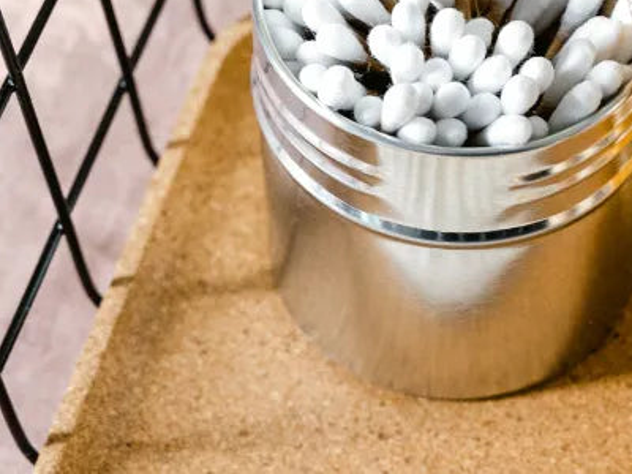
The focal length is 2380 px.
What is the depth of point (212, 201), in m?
0.491
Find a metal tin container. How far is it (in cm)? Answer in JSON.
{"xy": [446, 226], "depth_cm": 41.6}
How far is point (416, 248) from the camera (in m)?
0.421
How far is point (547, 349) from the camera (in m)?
0.450
